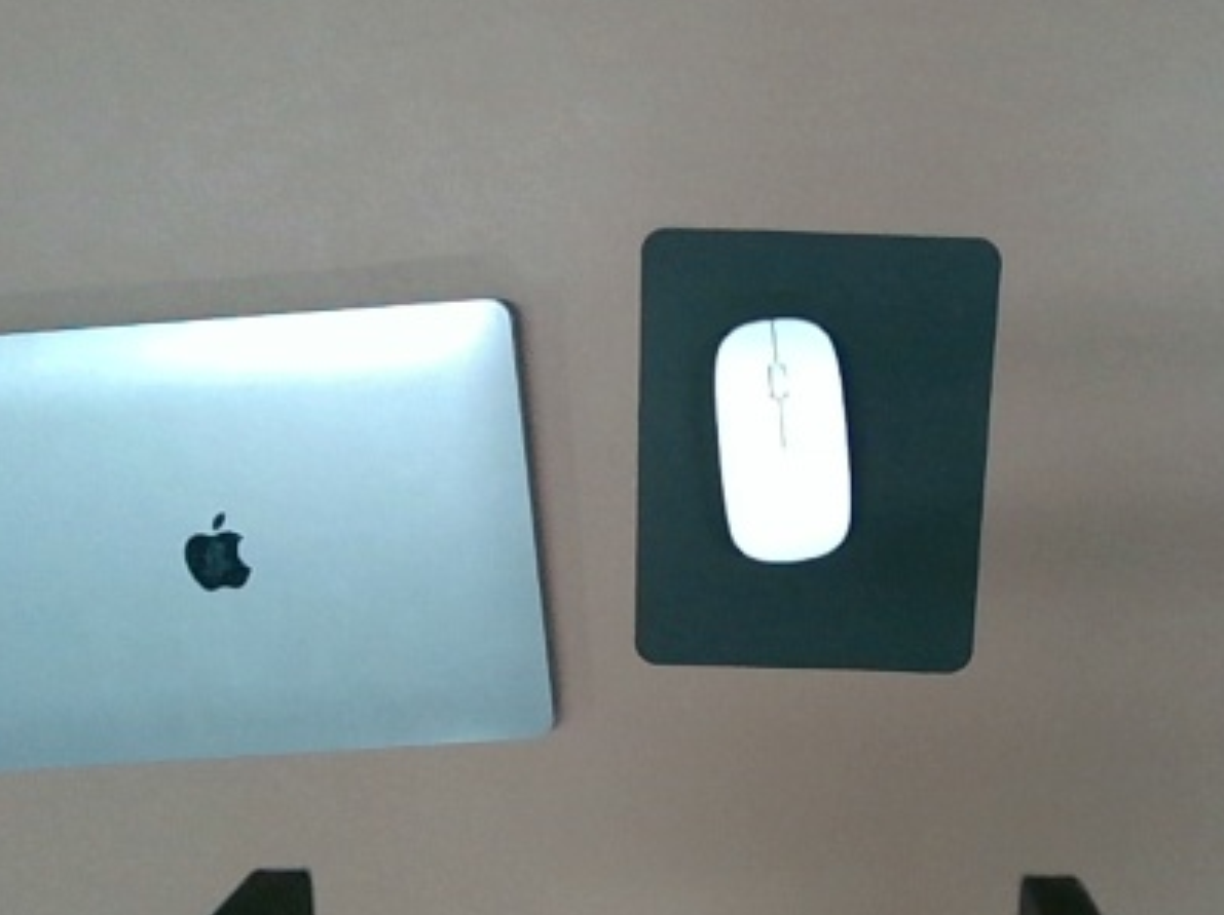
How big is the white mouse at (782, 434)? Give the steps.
Physical span: about 10.8 cm
Edge pixels: (773, 322), (793, 561)
Apparent span = sqrt((793 - 773)^2 + (561 - 322)^2) = 240 px
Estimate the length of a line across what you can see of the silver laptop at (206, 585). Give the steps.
Physical span: about 21.0 cm
Edge pixels: (188, 324), (219, 754)
Apparent span = sqrt((219 - 188)^2 + (754 - 324)^2) = 431 px
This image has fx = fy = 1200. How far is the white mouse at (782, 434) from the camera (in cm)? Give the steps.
Depth = focal length * physical span / apparent span = 1200 * 10.8 / 240 = 54.0 cm
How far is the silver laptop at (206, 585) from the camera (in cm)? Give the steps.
Depth = focal length * physical span / apparent span = 1200 * 21.0 / 431 = 58.5 cm
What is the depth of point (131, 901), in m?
0.608
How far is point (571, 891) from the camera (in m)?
0.610
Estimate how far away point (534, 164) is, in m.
0.539
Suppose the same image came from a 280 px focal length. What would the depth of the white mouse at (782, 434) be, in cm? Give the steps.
Depth = focal length * physical span / apparent span = 280 * 10.8 / 240 = 12.6 cm
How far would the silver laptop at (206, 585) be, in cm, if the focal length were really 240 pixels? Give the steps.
Depth = focal length * physical span / apparent span = 240 * 21.0 / 431 = 11.7 cm
